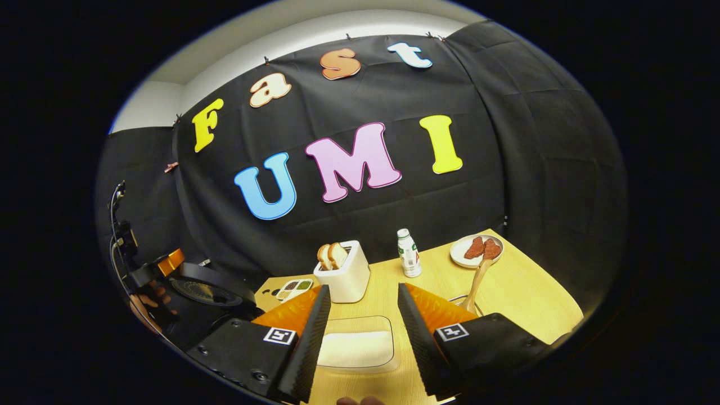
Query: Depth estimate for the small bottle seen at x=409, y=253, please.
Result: About 55.6 cm
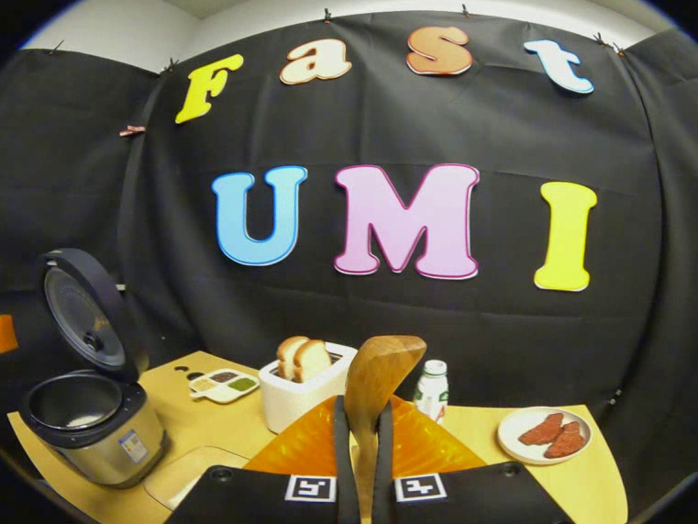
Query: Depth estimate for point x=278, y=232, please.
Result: About 77.6 cm
